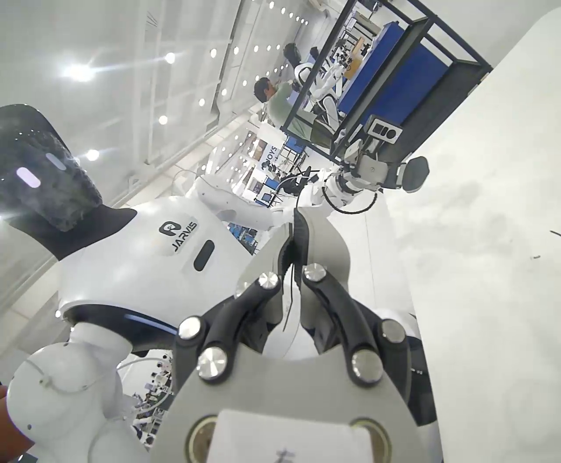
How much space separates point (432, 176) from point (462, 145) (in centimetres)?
9.1

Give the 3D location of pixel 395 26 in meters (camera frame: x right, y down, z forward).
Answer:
(0.728, -1.242, 1.211)

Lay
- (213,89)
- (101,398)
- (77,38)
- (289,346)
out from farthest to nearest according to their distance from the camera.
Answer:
(213,89)
(77,38)
(289,346)
(101,398)

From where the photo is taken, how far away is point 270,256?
0.328 feet

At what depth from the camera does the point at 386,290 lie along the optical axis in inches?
56.61

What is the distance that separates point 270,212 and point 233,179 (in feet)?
19.210

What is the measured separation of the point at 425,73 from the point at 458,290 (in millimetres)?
1392

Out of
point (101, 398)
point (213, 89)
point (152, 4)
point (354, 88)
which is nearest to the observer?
point (101, 398)

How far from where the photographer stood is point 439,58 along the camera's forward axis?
1.118 meters

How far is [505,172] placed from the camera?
0.349 meters

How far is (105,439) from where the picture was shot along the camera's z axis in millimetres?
247

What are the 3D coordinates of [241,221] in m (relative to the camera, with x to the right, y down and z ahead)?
(-0.119, -0.009, 0.666)

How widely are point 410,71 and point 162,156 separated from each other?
561.8 centimetres

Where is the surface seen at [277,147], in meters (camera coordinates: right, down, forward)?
(-0.061, -2.118, 5.796)

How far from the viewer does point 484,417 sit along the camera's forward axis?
0.730ft

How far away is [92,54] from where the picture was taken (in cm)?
265.8

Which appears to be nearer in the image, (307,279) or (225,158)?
(307,279)

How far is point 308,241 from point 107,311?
365 mm

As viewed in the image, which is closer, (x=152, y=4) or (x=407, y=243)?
(x=407, y=243)

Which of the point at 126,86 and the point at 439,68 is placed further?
the point at 126,86

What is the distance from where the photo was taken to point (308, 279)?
0.085 metres

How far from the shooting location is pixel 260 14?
471.0 centimetres

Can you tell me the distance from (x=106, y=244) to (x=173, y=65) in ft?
16.860
